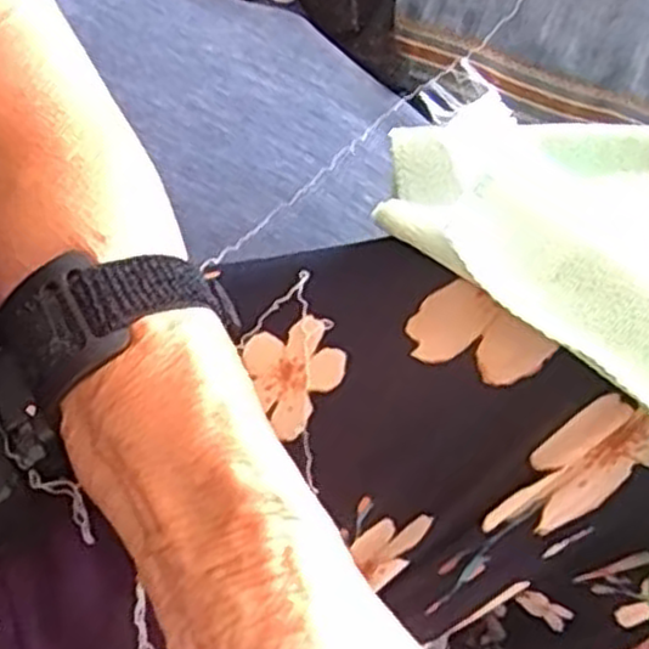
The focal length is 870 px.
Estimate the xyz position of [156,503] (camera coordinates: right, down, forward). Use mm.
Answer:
(-42, 43, 222)

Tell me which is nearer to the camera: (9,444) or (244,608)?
(244,608)

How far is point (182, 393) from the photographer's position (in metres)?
0.228

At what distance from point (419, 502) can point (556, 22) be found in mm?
296

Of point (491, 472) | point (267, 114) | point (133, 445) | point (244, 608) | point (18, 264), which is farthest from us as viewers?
point (267, 114)

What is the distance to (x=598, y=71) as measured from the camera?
1.464 feet

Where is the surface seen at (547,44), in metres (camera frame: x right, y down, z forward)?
(0.120, -0.150, 0.451)

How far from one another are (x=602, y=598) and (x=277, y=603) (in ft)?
0.888

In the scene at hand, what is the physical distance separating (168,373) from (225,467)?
31 millimetres

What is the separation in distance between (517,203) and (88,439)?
0.147 m

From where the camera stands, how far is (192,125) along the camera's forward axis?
0.407m

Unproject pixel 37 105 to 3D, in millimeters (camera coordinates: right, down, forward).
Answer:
(-90, -69, 265)

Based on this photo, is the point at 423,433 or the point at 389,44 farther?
the point at 389,44

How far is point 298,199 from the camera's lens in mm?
405

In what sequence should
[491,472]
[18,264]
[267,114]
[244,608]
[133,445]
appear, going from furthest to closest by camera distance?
1. [267,114]
2. [491,472]
3. [18,264]
4. [133,445]
5. [244,608]

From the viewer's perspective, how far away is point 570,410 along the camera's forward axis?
10.77 inches

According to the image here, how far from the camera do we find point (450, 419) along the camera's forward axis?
27.9 cm

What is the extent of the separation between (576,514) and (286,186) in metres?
0.202

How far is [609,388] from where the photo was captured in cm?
27.2

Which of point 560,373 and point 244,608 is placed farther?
point 560,373

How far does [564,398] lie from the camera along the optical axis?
274 mm

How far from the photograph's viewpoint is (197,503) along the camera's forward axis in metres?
0.216

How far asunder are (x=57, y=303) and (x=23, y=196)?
0.043 meters
